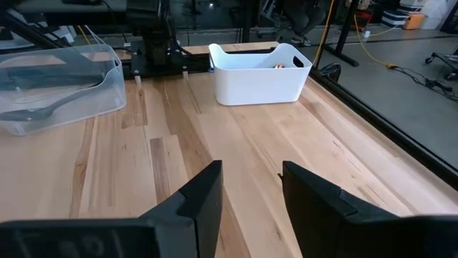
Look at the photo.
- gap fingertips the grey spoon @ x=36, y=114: 410mm.
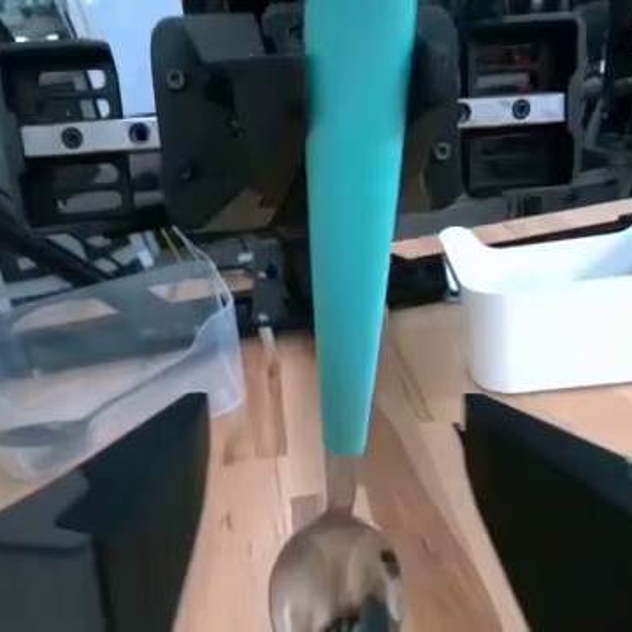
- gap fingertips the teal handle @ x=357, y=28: 67mm.
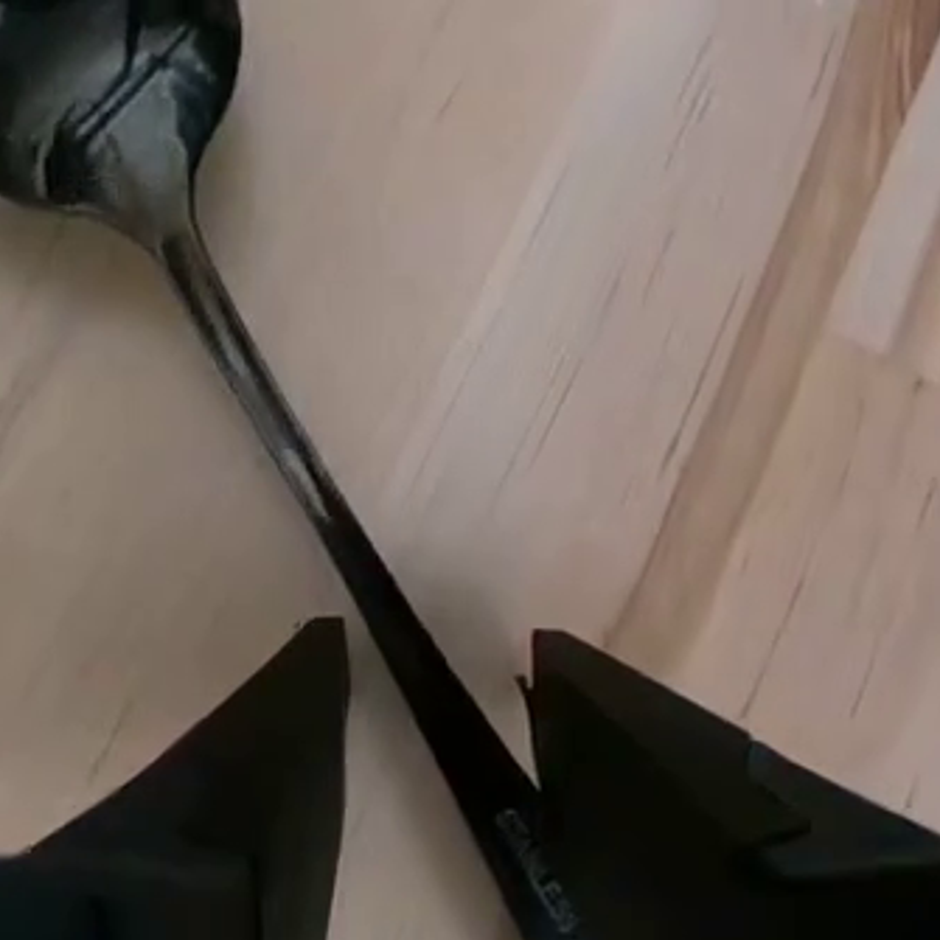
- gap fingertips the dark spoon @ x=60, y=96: 73mm.
